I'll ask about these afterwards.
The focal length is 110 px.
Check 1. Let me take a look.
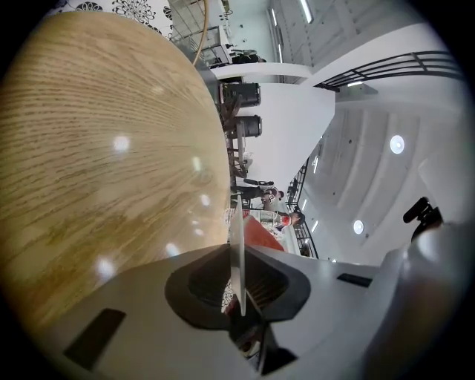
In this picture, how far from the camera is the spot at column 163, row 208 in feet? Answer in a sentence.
In this image, the depth of the spot at column 163, row 208 is roughly 0.4 feet.
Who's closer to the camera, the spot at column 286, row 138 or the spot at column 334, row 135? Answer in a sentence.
Between the spot at column 286, row 138 and the spot at column 334, row 135, the one that comes first in depth is the spot at column 286, row 138.
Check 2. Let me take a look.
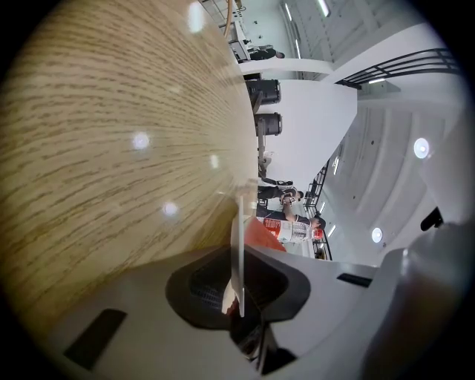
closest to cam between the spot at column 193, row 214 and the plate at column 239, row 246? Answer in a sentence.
Comparing how far the spot at column 193, row 214 and the plate at column 239, row 246 are from the camera, the nearer is the spot at column 193, row 214.
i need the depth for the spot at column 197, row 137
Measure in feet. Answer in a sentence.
The distance between the lens and the spot at column 197, row 137 is 0.2 feet.
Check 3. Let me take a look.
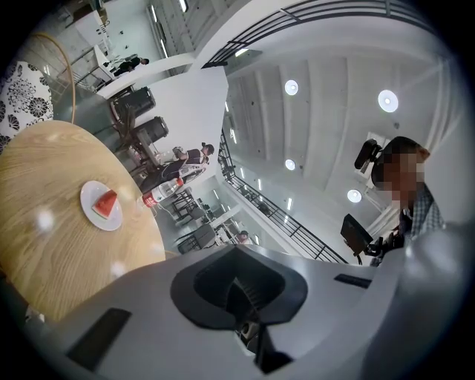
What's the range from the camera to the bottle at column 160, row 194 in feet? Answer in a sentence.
By my estimate, the bottle at column 160, row 194 is 1.3 feet from the camera.
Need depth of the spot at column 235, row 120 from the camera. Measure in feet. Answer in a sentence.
In this image, the depth of the spot at column 235, row 120 is roughly 18.8 feet.
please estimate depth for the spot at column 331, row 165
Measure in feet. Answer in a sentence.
The estimated depth of the spot at column 331, row 165 from the camera is 11.2 feet.
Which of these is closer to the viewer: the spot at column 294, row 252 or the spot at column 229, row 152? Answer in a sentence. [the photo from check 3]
Comparing the spot at column 294, row 252 with the spot at column 229, row 152, the nearer to the camera is the spot at column 294, row 252.
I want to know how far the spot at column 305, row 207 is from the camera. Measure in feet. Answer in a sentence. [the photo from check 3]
Along the camera's viewing axis, the spot at column 305, row 207 is 14.6 feet out.
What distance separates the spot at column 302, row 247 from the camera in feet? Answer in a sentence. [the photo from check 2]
The distance from the camera to the spot at column 302, row 247 is 10.4 feet.
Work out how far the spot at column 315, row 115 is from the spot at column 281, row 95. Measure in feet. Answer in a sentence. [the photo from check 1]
The distance from the spot at column 315, row 115 to the spot at column 281, row 95 is 4.0 feet.
